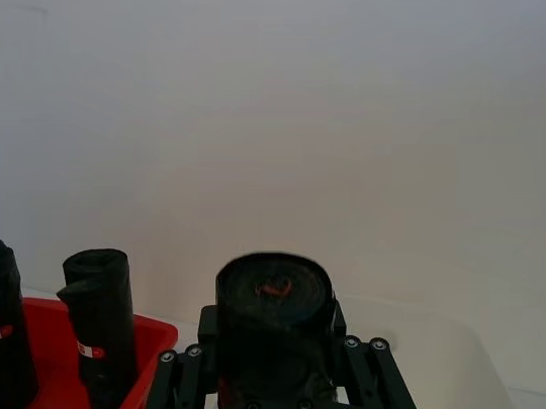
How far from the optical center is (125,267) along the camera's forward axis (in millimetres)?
306

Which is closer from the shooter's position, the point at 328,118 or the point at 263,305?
the point at 263,305

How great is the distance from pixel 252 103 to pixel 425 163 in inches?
6.77

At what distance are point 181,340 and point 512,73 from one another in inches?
17.08

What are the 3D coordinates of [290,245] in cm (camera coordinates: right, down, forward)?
(1.9, 4.5, 43.3)

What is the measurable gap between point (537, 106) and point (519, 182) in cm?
6.8

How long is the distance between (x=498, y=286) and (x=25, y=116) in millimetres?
536

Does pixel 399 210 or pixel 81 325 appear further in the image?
pixel 399 210

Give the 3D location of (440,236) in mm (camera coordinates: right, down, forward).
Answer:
(164, 32, 396)

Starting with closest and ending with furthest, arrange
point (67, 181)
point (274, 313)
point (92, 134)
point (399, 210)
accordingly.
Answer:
point (274, 313)
point (399, 210)
point (92, 134)
point (67, 181)

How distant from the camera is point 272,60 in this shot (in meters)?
0.363

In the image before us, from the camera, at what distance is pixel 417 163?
373 mm

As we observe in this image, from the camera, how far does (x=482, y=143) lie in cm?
35.5

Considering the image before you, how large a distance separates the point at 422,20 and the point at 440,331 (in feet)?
0.883

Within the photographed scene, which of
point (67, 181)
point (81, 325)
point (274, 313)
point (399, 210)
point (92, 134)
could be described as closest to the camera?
point (274, 313)

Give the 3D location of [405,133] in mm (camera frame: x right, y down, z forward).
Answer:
(121, -65, 365)

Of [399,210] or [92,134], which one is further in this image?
[92,134]

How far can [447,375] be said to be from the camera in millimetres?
361

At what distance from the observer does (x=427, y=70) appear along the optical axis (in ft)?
1.120

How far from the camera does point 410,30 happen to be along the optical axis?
1.091 feet

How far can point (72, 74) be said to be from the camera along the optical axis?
1.332 feet

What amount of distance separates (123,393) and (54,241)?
0.813 ft

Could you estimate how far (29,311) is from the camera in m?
0.396
